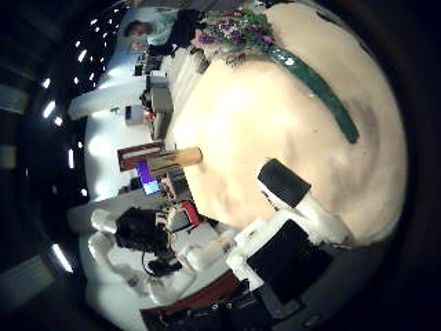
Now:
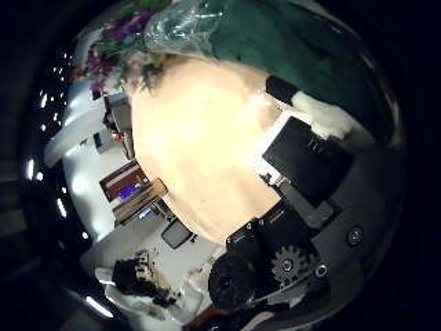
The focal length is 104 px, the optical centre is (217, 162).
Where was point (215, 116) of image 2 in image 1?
[283, 98]
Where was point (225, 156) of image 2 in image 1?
[283, 121]
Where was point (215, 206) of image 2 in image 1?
[258, 167]
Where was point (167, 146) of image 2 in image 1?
[232, 115]
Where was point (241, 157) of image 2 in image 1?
[294, 122]
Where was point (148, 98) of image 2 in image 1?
[226, 78]
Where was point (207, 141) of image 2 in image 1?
[273, 111]
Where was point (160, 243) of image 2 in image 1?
hidden
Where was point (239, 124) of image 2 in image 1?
[296, 104]
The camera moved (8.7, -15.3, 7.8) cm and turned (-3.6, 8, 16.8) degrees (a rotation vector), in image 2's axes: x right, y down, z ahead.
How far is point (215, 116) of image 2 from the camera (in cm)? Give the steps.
Same point in image 1: (283, 98)
Lens distortion: too large to triangulate
Estimated depth ≈ 14.2 cm
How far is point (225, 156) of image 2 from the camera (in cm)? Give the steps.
Same point in image 1: (283, 121)
Lens distortion: too large to triangulate
Estimated depth ≈ 16.6 cm
